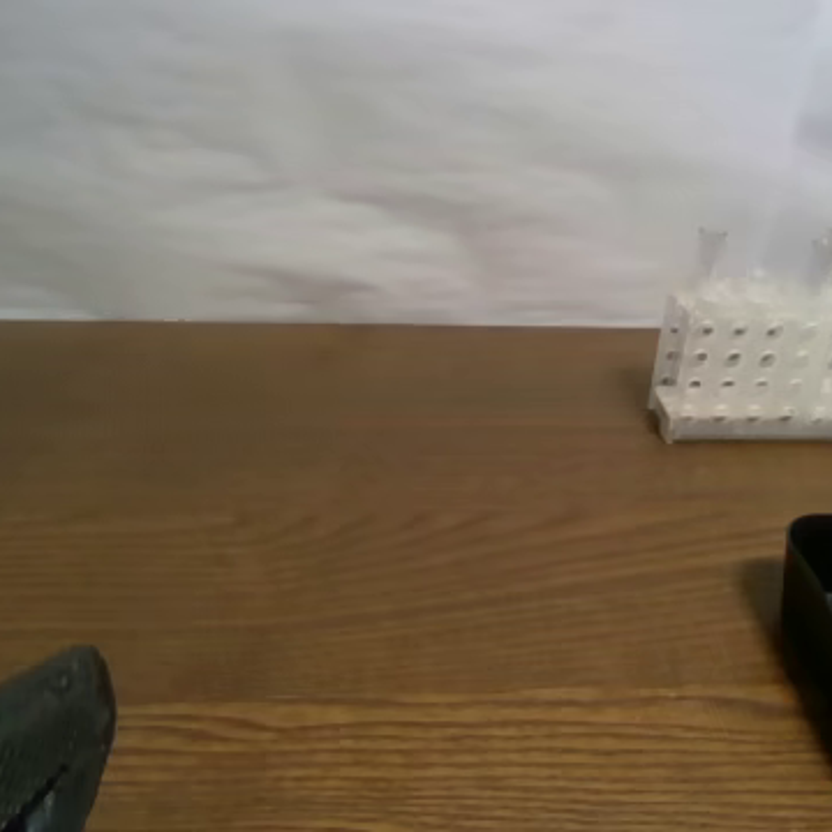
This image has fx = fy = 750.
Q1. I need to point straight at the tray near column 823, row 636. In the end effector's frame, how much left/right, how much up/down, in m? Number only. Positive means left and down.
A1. -0.137, 0.138

